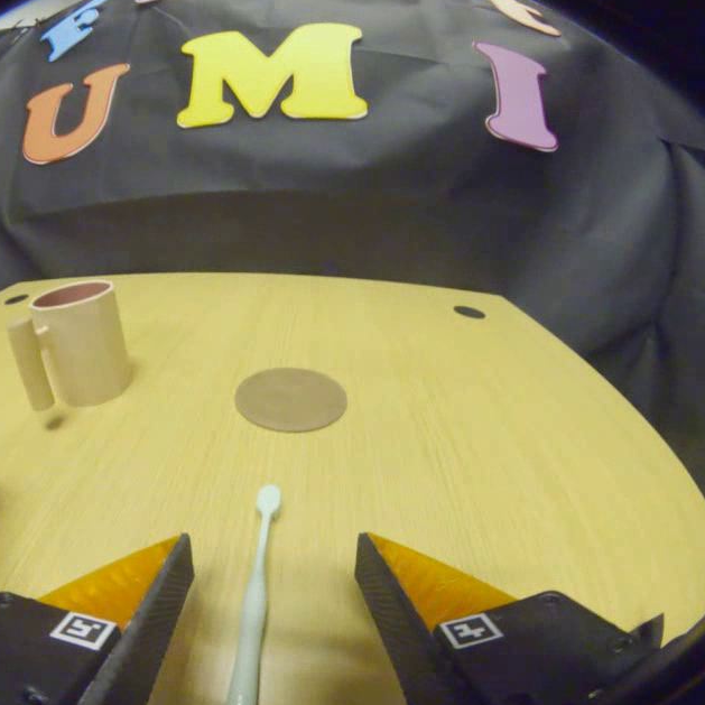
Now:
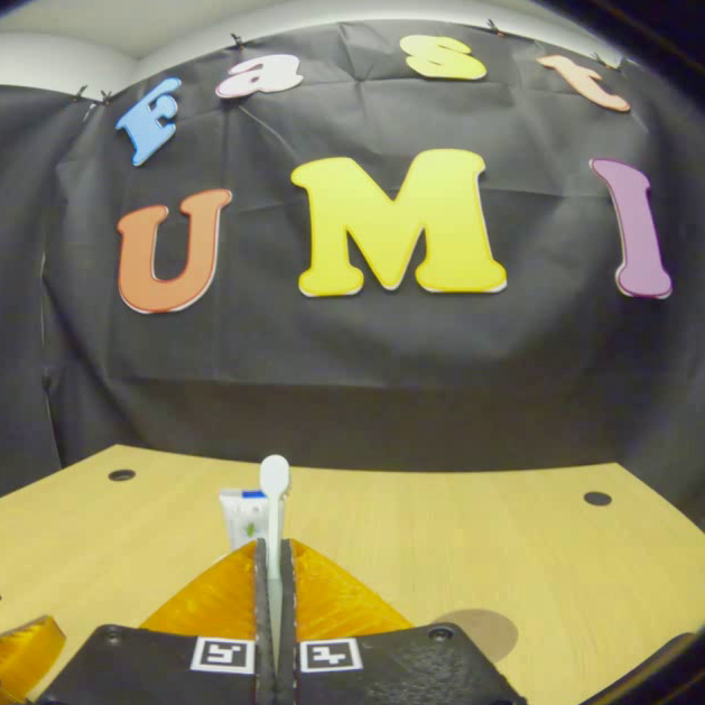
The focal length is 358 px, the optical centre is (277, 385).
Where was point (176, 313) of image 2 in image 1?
[69, 157]
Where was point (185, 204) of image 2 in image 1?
[88, 79]
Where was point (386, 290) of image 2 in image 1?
[253, 118]
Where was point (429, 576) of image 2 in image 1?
[265, 335]
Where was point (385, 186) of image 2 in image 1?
[263, 48]
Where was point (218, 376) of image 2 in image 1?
[102, 203]
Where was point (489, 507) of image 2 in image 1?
[344, 297]
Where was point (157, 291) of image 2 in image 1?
[55, 145]
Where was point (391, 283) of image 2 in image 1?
[258, 112]
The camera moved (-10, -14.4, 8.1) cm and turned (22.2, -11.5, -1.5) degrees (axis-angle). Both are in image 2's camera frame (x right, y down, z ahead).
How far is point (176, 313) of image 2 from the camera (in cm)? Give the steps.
Match in image 1: (69, 157)
Lens distortion: too large to triangulate
Estimated depth ≈ 69.5 cm
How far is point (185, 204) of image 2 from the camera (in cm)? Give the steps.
Match in image 1: (88, 79)
Lens distortion: too large to triangulate
Estimated depth ≈ 66.6 cm
